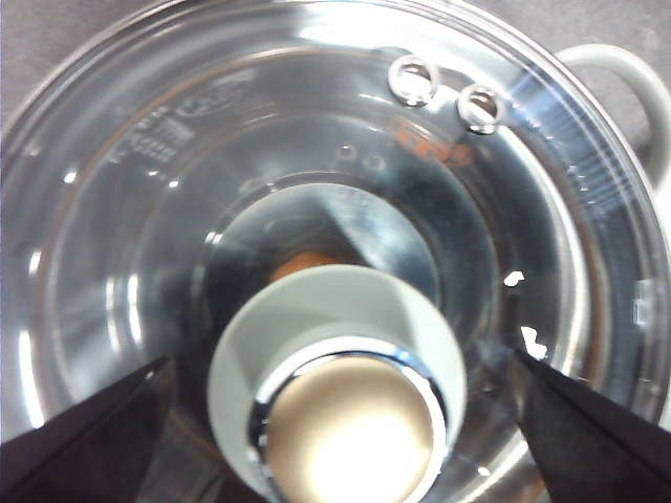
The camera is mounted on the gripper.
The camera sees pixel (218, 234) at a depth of 24.7 centimeters.
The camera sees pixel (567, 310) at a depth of 20.0 centimeters.
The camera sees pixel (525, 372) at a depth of 10.3 centimeters.
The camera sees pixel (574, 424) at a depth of 8.8 centimeters.
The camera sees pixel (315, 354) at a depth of 10.3 centimeters.
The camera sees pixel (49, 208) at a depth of 15.6 centimeters.
